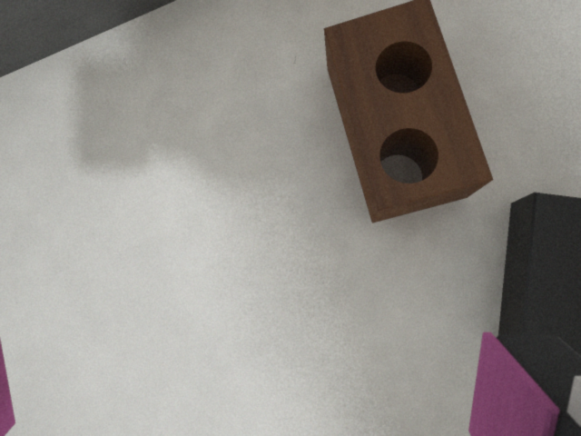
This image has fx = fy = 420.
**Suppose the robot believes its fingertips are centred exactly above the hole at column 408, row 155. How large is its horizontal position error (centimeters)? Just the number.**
8.7

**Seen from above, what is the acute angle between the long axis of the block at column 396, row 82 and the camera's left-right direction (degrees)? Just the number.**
76

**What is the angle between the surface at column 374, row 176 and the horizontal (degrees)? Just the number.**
1

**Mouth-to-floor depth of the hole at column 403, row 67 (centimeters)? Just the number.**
3.0

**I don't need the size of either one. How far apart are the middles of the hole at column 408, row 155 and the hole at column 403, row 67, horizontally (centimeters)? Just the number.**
4.0

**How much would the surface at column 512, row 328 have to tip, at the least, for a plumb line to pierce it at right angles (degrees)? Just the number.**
90

